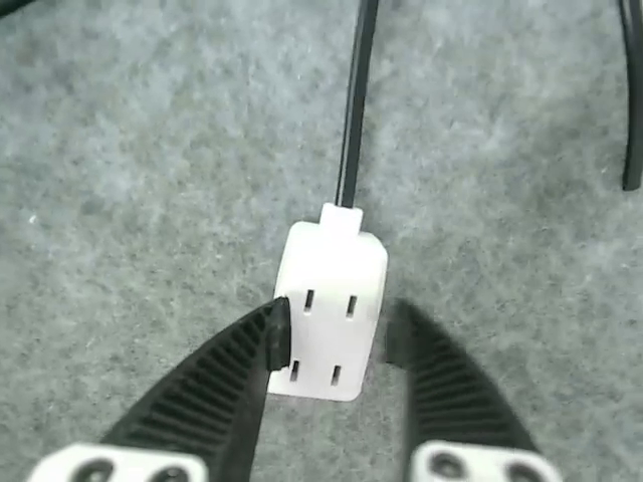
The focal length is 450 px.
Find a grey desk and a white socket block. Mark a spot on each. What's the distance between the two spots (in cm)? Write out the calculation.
Grey desk: pixel (121, 151), depth ~ 13.1 cm
White socket block: pixel (337, 263), depth ~ 12.7 cm
Difference in the image plane ~ 7.0 cm
Depth difference = 13.1 - 12.7 = 0.4 cm
Total distance = sqrt(difference in the image plane**2 + depth difference**2) = sqrt(7.0**2 + 0.4**2) = 7.0 cm
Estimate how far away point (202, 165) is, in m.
0.13
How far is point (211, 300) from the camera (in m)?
0.14
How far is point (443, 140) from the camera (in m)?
0.14
